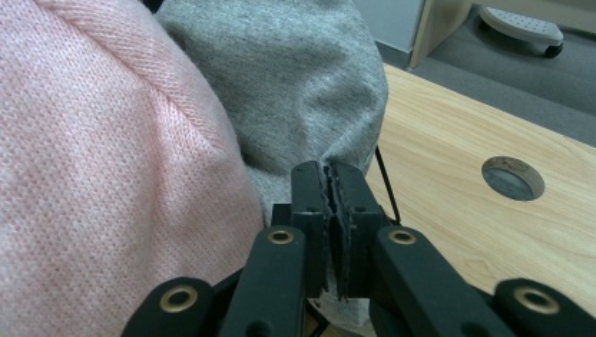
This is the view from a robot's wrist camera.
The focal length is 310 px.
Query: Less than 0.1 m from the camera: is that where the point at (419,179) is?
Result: no
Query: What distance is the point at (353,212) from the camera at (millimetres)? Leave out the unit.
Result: 77
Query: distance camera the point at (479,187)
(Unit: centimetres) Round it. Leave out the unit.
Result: 27
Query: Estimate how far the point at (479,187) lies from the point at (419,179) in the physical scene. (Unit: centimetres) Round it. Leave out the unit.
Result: 5
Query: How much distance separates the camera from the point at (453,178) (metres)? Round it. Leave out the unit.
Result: 0.27
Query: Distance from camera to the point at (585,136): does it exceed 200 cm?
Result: no
